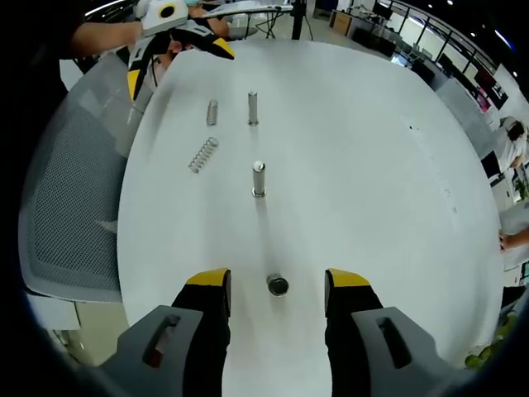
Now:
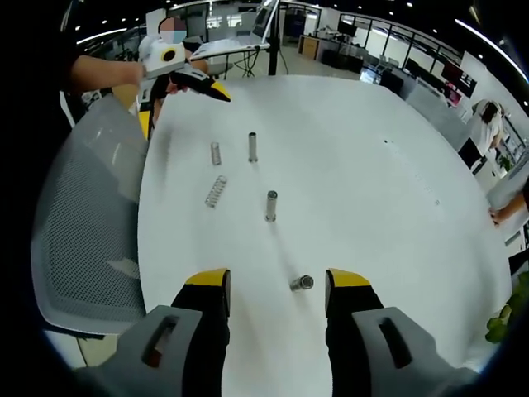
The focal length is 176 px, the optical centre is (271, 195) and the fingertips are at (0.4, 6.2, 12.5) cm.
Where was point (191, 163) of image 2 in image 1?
[185, 121]
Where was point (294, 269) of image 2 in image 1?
[281, 254]
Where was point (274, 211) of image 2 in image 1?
[262, 185]
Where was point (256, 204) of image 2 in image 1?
[246, 174]
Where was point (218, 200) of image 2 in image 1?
[204, 165]
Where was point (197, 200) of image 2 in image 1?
[182, 163]
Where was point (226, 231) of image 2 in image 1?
[207, 203]
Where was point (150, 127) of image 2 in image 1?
[143, 86]
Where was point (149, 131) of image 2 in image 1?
[136, 90]
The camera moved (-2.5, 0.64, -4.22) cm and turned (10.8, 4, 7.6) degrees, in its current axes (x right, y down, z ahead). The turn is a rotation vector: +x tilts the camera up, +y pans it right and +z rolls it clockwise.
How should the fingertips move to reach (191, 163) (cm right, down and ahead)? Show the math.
In image 1: (185, 121)
Lens distortion: too large to triangulate
Depth ≈ 29.7 cm
Right of the camera ≈ -14.9 cm
Down from the camera ≈ -5.9 cm
Offset = (right, down, depth) - fingertips = (-14.9, -5.9, 29.7) - (0.4, 6.2, 12.5) = (-15.3, -12.1, 17.2) cm
Would closing now pinch that exact spot? no
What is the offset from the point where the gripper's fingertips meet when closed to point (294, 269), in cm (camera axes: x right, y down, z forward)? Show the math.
In image 1: (281, 254)
Lens distortion: too large to triangulate
Depth ≈ 20.6 cm
Right of the camera ≈ 2.9 cm
Down from the camera ≈ 9.3 cm
Offset = (right, down, depth) - fingertips = (2.9, 9.3, 20.6) - (0.4, 6.2, 12.5) = (2.5, 3.1, 8.1) cm
Would closing now pinch that exact spot? no
